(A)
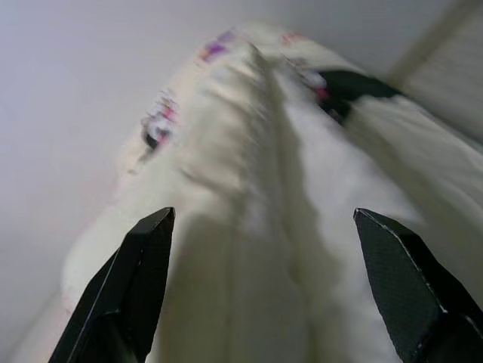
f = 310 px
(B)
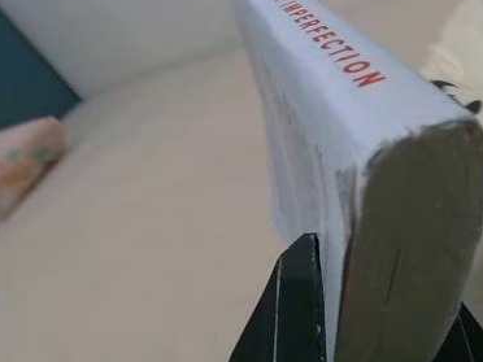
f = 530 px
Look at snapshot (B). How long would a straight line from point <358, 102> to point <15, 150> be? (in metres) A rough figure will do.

1.16

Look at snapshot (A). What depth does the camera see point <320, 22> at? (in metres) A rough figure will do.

0.84

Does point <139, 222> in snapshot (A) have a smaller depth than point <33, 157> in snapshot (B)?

yep

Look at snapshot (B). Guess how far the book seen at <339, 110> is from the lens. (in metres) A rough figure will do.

0.07

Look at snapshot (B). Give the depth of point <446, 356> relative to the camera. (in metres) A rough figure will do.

0.07

